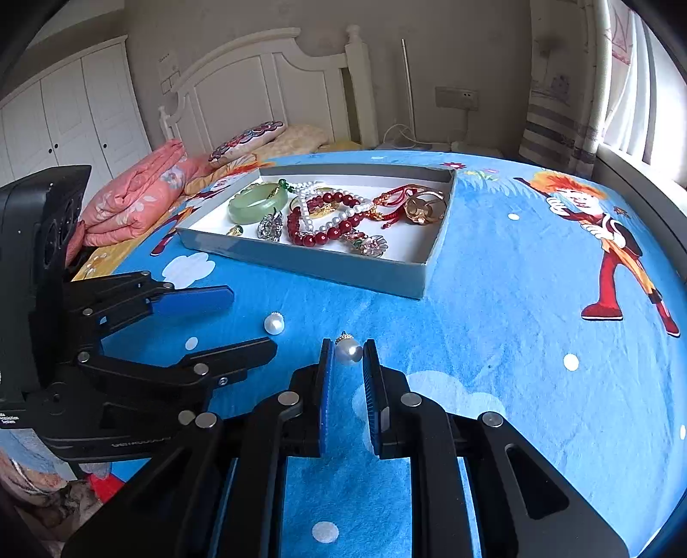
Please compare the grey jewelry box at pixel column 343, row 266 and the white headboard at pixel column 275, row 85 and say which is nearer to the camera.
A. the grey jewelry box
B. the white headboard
A
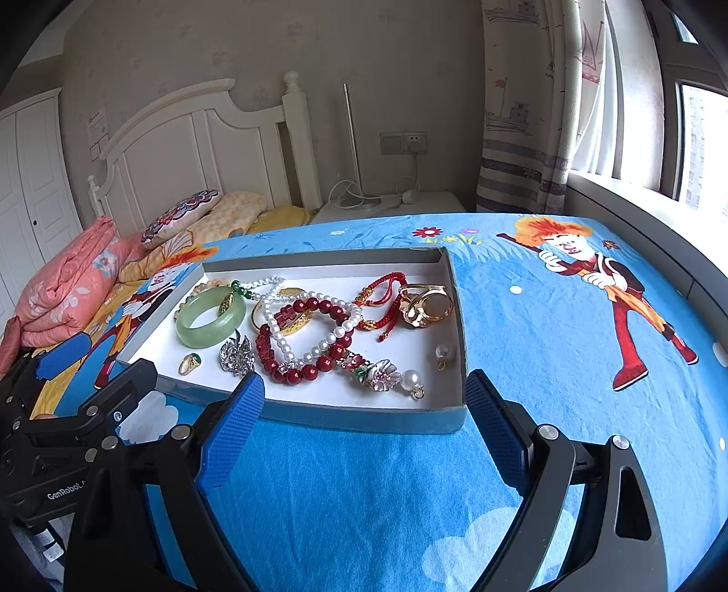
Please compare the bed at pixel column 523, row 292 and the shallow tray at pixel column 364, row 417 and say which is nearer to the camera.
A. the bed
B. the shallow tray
B
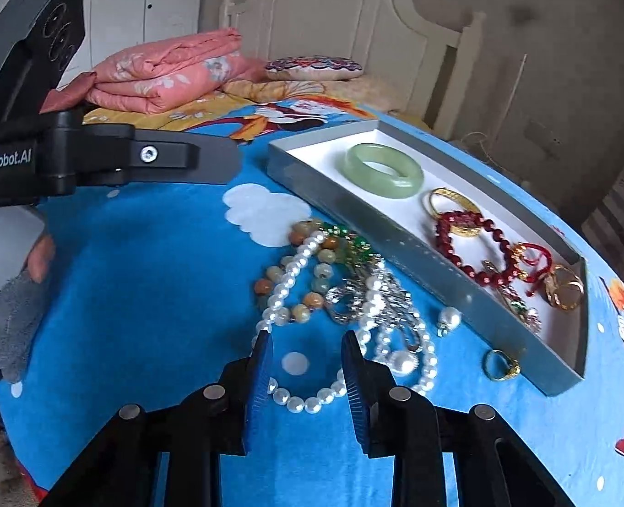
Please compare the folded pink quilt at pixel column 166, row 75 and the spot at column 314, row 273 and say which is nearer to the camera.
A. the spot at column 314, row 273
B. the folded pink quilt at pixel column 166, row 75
A
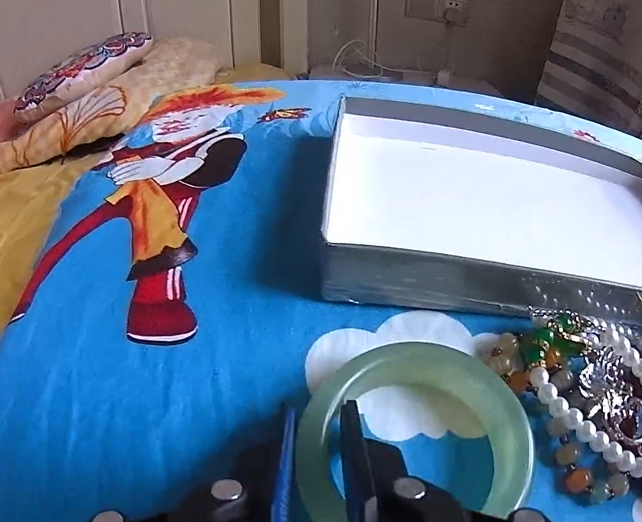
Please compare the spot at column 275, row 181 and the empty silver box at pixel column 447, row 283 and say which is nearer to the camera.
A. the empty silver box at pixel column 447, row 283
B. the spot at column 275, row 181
A
